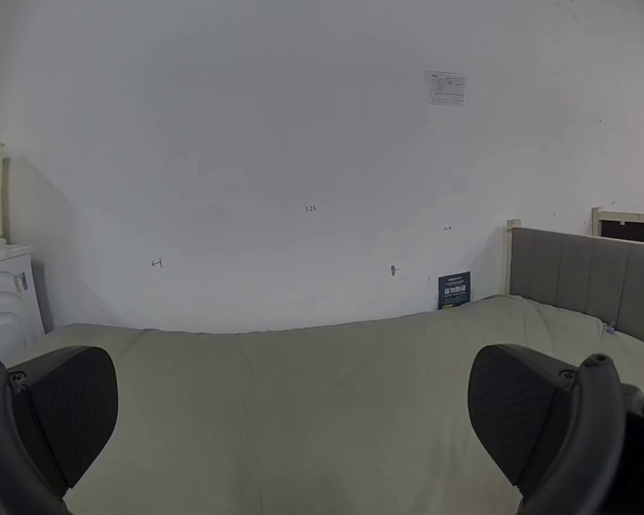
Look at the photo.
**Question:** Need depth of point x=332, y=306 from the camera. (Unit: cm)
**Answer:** 129.9 centimeters.

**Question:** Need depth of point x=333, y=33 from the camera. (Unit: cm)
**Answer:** 107.7 centimeters.

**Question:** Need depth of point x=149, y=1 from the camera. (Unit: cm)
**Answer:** 91.2 centimeters.

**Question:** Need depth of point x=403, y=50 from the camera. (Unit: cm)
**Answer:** 113.5 centimeters.

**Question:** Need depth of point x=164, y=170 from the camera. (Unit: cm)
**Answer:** 109.5 centimeters.

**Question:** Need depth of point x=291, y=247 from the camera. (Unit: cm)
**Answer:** 122.7 centimeters.

